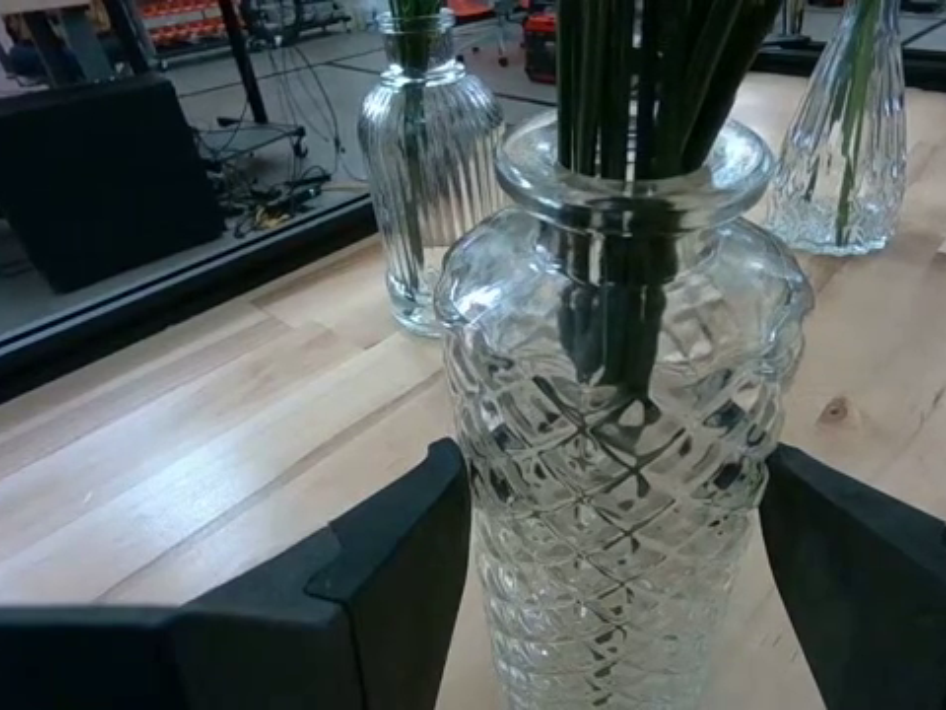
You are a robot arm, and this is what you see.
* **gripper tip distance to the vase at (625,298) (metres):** 0.038
